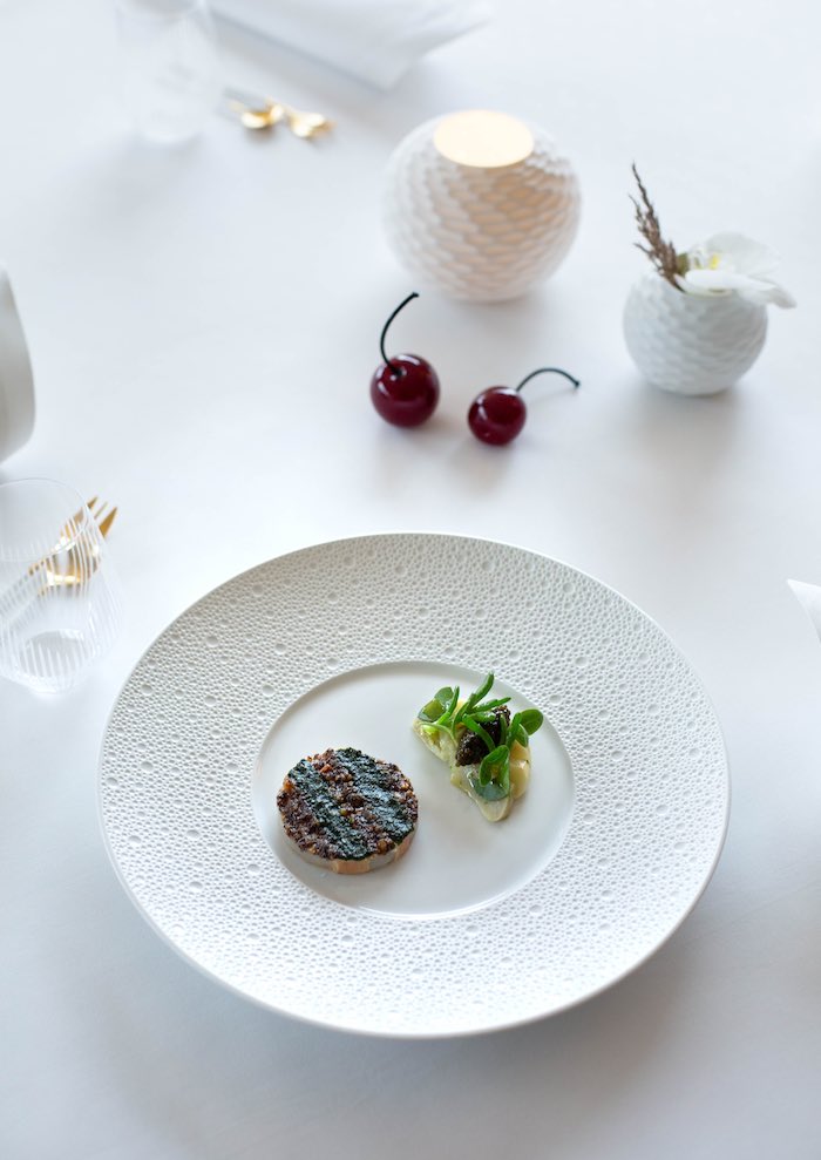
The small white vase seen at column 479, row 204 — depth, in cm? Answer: About 113.7 cm.
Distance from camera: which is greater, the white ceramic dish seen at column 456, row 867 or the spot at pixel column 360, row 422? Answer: The spot at pixel column 360, row 422.
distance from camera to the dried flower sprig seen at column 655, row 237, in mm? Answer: About 1072 mm.
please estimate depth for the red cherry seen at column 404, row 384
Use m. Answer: About 1.093 m.
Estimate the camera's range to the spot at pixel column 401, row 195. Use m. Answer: About 1.160 m.
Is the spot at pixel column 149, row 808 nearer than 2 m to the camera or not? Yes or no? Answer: Yes.
